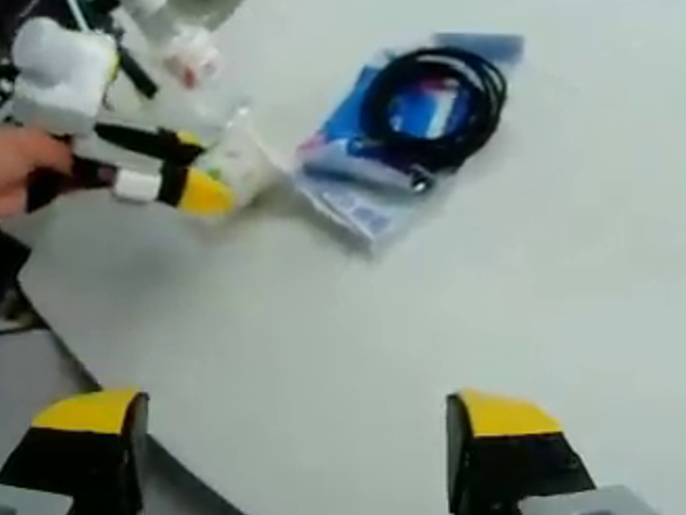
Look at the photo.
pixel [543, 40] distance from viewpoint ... 13.1 in
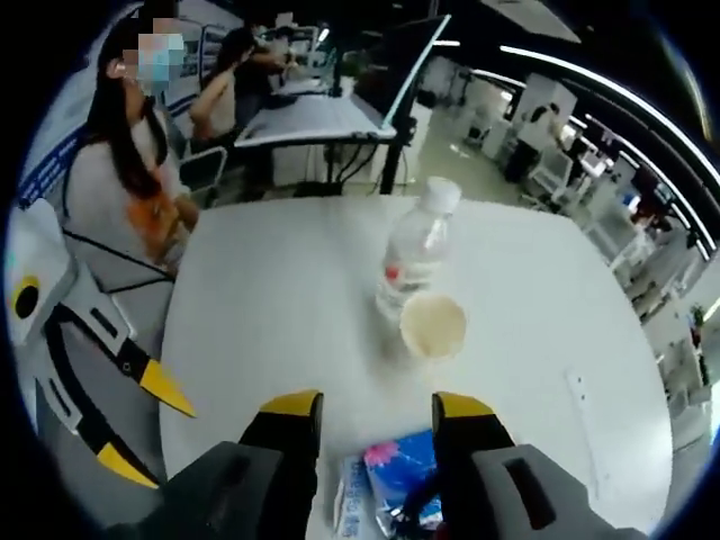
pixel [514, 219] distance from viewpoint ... 21.1 in
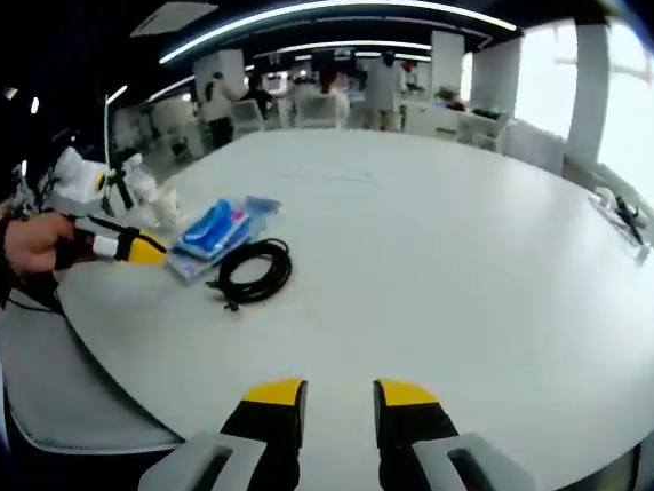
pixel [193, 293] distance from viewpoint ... 11.8 in
